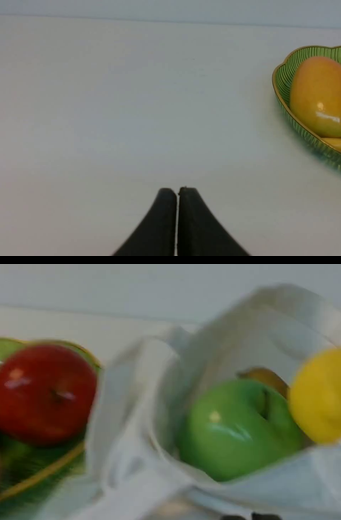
depth to the cloth bag at (290, 501)	25.7cm
depth to the point at (53, 349)	40.8cm
depth to the point at (14, 300)	67.3cm
depth to the point at (104, 512)	26.6cm
depth to the point at (51, 383)	38.8cm
